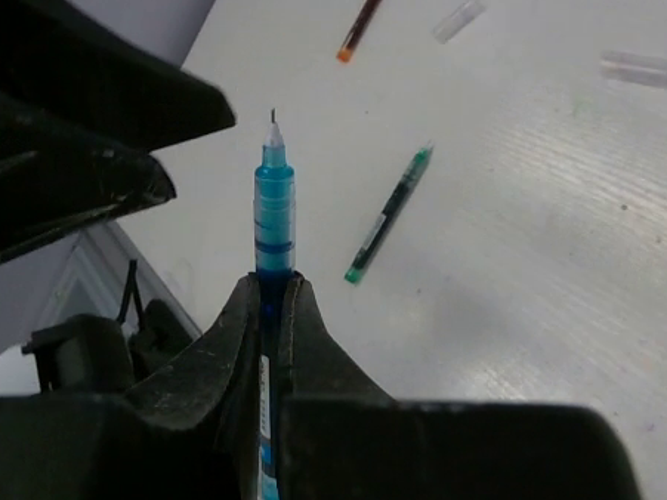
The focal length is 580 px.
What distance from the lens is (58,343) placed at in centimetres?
43.8

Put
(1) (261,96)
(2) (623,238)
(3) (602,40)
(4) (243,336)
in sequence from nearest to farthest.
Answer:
(4) (243,336) → (2) (623,238) → (3) (602,40) → (1) (261,96)

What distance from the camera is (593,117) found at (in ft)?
1.213

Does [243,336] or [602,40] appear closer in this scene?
[243,336]

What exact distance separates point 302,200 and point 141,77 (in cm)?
32.8

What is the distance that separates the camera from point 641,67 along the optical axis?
0.357m

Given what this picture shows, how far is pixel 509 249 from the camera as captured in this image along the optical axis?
389 millimetres

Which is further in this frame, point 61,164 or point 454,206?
point 454,206

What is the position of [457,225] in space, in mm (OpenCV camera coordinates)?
(87, -18, 415)

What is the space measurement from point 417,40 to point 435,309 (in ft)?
0.704

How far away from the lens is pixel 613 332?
0.344m

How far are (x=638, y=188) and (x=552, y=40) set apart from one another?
11.9 centimetres

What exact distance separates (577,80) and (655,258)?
124 millimetres

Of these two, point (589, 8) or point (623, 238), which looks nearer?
point (623, 238)

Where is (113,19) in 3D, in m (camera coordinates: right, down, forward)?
(-0.240, -0.250, 0.603)

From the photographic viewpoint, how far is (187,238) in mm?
600

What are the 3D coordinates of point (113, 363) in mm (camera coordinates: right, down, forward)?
(-171, 88, 444)

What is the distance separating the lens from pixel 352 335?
0.453m

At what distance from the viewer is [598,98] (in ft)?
1.213

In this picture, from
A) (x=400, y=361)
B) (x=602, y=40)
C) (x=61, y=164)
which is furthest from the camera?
(x=400, y=361)

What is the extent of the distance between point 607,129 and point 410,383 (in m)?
0.210

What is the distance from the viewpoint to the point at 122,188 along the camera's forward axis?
0.152 metres

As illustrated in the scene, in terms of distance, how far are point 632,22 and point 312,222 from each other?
0.887 ft
